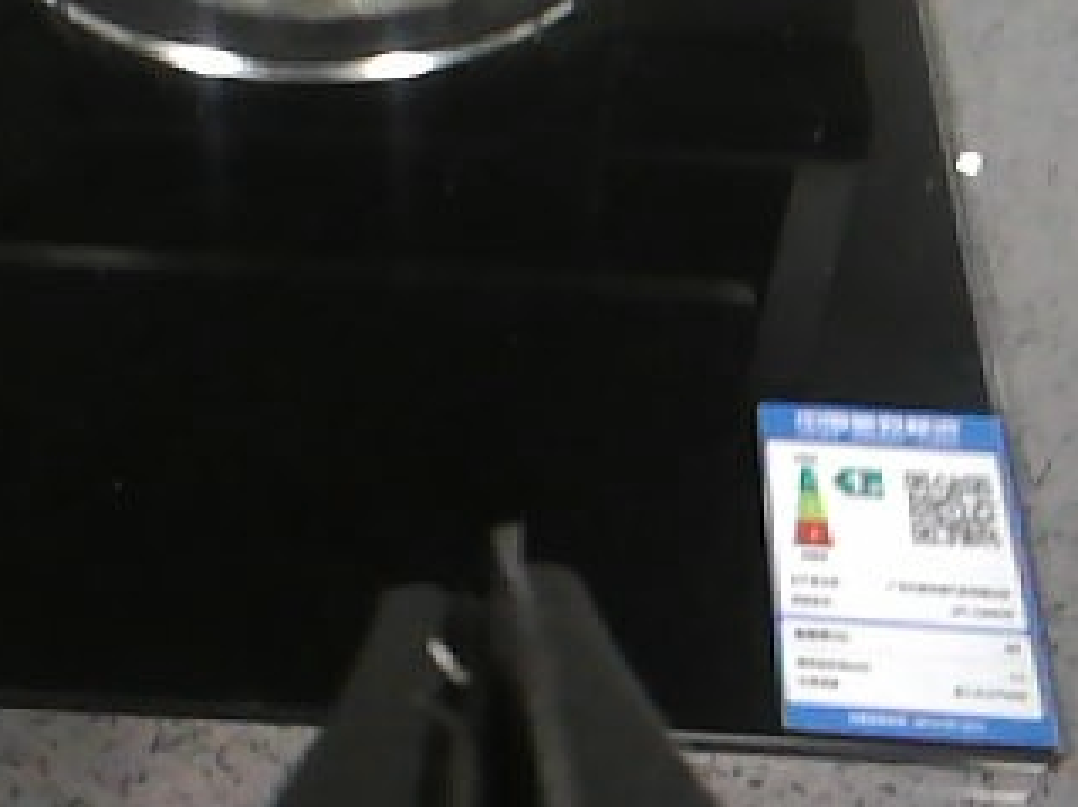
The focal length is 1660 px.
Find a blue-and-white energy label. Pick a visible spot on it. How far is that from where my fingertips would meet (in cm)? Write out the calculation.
Where the fingertips would meet: at (495, 710), depth: about 11.7 cm
Blue-and-white energy label: at (903, 572), depth: about 29.8 cm
Forward = object depth - fingertip depth = 29.8 - 11.7 = 18.1 cm
Right of the fingertips: about 7.8 cm
Down from the fingertips: about 2.5 cm
Straight-line distance = sqrt(forward^2 + right^2 + down^2) = sqrt(18.1^2 + 7.8^2 + 2.5^2) = 19.9 cm
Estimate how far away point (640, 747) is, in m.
0.089
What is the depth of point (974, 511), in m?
0.306
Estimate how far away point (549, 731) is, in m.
0.090
